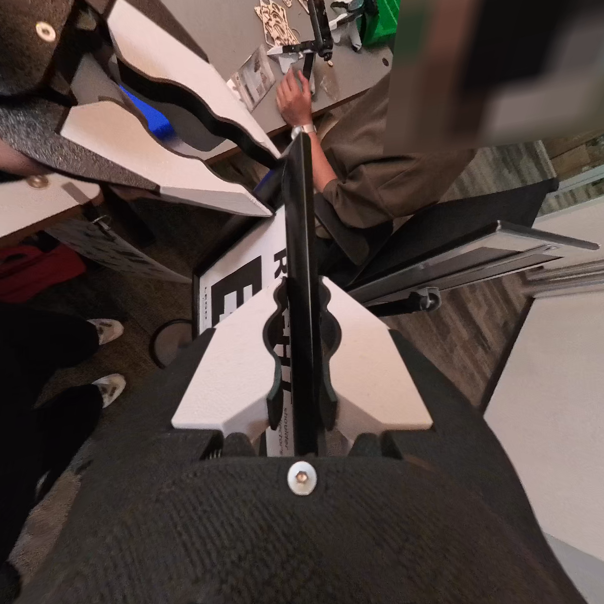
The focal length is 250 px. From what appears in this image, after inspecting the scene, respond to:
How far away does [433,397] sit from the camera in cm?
7.0

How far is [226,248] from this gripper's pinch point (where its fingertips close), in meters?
0.12

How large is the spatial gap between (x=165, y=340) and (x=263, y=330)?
4.086ft

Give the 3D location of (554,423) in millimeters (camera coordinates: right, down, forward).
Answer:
(1747, 839, 1753)

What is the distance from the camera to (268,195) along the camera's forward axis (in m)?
0.17

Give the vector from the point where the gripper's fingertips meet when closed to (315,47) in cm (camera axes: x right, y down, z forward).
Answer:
(3.9, -69.3, 55.0)

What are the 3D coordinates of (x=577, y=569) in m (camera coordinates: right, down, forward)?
(1.529, 1.485, 1.406)

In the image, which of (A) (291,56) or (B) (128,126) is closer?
(B) (128,126)

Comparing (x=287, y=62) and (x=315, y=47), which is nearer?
(x=315, y=47)

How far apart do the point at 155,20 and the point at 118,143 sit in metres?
0.06

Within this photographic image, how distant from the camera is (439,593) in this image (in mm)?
37

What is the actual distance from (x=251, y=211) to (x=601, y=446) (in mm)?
2447

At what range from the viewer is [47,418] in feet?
1.82

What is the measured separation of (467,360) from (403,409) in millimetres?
2589

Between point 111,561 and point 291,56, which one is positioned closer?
point 111,561

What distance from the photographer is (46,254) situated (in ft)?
2.72

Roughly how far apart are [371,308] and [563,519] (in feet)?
6.44

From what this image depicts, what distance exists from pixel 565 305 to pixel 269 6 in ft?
10.87

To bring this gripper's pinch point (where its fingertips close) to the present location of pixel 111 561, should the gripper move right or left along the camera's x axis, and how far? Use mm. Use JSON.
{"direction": "left", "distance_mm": 30}

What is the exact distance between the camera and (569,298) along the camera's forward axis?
99.02 inches

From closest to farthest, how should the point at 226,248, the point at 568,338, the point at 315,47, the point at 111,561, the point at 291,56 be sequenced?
1. the point at 111,561
2. the point at 226,248
3. the point at 315,47
4. the point at 291,56
5. the point at 568,338

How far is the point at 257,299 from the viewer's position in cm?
11.0

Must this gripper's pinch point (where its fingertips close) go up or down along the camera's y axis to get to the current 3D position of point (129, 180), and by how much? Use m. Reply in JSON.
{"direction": "up", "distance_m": 0.044}

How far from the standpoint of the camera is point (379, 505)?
0.05 m

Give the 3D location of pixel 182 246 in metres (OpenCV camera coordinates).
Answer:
(-0.601, -0.279, 1.273)

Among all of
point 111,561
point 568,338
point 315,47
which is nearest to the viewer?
point 111,561

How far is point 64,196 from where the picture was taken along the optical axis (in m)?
0.48
